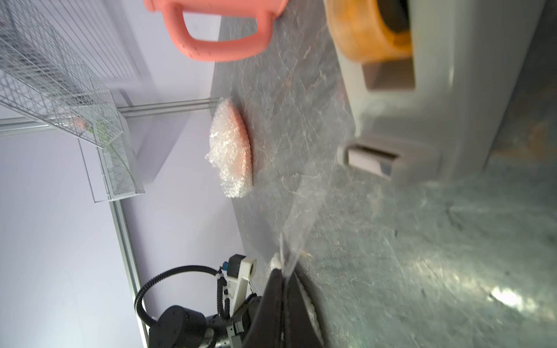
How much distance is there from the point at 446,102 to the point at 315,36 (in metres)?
0.125

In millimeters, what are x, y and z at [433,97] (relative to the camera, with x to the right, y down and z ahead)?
(55, -25, 69)

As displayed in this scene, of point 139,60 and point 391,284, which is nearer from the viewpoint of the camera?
point 391,284

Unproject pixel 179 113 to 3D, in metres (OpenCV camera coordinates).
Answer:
(-0.387, -0.216, 0.774)

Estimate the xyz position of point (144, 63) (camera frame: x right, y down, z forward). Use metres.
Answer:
(-0.349, -0.263, 0.511)

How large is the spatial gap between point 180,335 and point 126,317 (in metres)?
0.563

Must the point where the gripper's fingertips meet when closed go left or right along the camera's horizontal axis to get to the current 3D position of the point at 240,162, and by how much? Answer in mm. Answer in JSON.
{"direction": "left", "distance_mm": 69}

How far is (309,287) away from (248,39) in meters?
0.293

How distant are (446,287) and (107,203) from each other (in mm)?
876

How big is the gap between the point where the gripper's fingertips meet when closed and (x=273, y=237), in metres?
0.290

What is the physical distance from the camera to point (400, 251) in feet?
0.431

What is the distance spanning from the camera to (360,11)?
0.199 feet

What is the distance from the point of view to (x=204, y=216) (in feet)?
2.535

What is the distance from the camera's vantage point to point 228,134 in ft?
1.194

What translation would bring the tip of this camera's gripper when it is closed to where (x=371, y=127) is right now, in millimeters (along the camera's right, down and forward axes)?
(47, -72, 4)

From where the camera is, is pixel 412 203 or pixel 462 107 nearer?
pixel 462 107

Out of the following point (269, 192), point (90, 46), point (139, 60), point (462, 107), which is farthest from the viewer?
point (139, 60)

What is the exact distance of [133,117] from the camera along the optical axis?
0.721m

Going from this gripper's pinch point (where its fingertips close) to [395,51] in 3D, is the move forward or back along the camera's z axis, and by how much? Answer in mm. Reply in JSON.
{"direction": "back", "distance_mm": 30}

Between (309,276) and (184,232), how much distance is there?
630 millimetres

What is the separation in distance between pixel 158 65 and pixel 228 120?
0.337 m

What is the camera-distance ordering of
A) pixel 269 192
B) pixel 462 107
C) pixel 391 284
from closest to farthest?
pixel 462 107
pixel 391 284
pixel 269 192

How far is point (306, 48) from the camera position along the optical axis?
172mm

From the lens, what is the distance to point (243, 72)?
0.331 metres

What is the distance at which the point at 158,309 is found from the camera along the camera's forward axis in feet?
2.297

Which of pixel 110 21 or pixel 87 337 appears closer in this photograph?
pixel 110 21

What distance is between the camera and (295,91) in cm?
20.2
